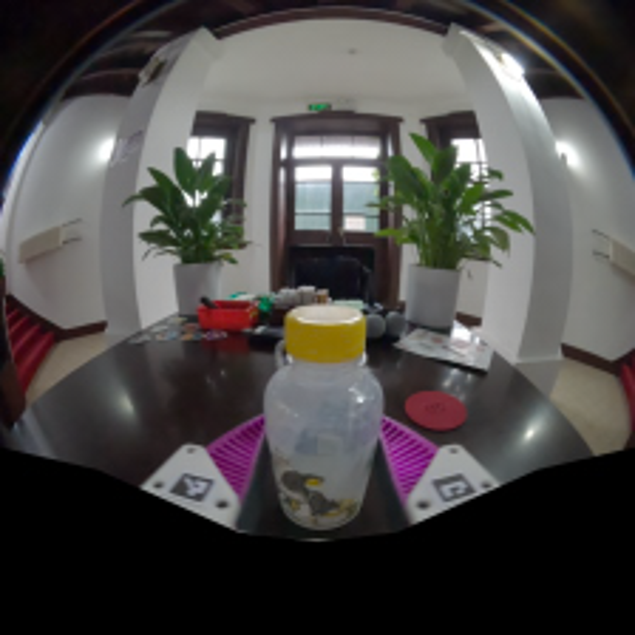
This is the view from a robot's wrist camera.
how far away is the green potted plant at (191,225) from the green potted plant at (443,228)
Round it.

Around 27 inches.

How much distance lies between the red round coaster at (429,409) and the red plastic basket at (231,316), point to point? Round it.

Around 18 inches.

